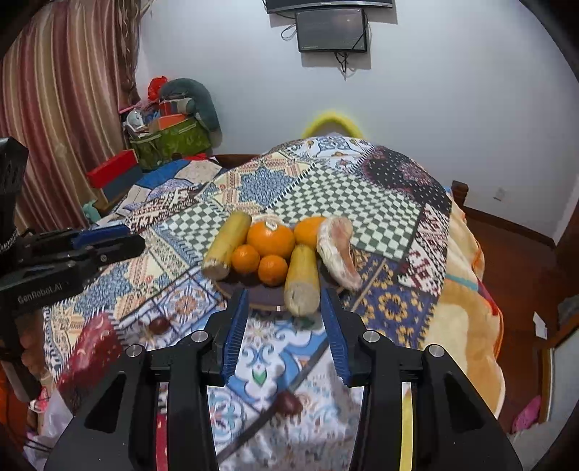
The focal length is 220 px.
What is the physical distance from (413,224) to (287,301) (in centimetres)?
28.4

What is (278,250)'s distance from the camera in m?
0.28

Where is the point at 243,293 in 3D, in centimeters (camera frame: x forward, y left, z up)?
(11.0, 2.0, -2.7)

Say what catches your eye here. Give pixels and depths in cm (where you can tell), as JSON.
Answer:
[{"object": "striped curtain", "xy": [62, 105]}, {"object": "pale netted fruit", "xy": [337, 246], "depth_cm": 25.2}, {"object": "green box", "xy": [170, 143], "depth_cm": 131.3}]

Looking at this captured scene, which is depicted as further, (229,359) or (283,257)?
(283,257)

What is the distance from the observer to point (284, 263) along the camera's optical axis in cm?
26.4

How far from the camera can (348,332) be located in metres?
0.08

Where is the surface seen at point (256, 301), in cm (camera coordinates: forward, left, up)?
(23.5, 2.9, -6.6)

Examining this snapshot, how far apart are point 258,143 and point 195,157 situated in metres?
0.65

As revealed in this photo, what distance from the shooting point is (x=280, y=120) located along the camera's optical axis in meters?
1.36

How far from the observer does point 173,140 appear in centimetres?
131.9

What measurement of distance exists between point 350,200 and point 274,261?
9.33 inches

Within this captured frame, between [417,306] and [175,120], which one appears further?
[175,120]

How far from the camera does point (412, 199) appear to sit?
413 mm

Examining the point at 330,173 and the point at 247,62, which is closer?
the point at 330,173

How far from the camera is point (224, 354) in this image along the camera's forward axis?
0.230 ft

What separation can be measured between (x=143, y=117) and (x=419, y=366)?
81.16 inches

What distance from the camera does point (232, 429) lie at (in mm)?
141
